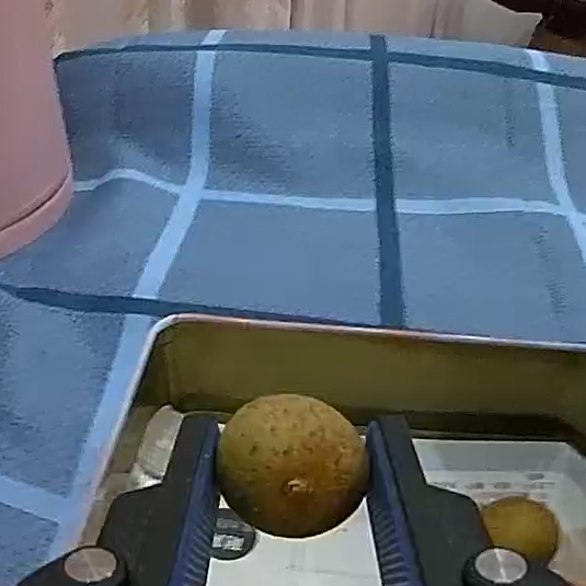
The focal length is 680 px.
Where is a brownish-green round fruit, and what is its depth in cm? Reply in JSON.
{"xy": [291, 466], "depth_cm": 10.3}
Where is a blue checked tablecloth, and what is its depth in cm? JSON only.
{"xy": [390, 168], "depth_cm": 36.7}
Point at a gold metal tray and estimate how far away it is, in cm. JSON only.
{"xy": [390, 359], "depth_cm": 20.9}
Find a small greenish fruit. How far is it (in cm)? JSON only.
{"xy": [521, 526], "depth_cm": 17.0}
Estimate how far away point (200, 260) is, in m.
0.31
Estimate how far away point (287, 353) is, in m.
0.21
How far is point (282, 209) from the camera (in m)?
0.35
